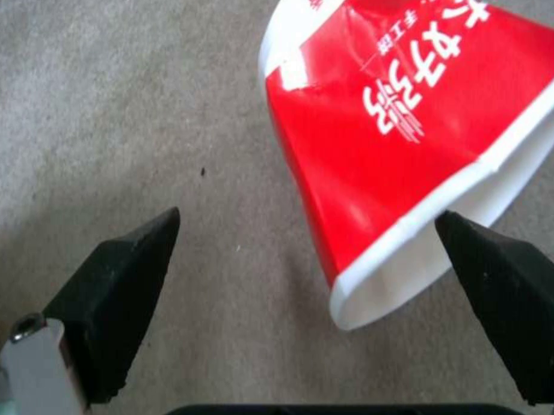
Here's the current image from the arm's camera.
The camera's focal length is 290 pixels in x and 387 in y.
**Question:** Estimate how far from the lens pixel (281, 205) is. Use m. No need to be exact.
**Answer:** 0.22

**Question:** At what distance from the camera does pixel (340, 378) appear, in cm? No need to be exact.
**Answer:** 17

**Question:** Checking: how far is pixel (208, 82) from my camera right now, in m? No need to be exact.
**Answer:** 0.29

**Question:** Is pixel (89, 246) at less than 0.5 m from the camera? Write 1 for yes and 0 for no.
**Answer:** 1

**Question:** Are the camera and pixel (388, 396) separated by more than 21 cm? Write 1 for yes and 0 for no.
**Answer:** 0

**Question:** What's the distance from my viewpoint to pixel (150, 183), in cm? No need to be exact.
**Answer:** 26

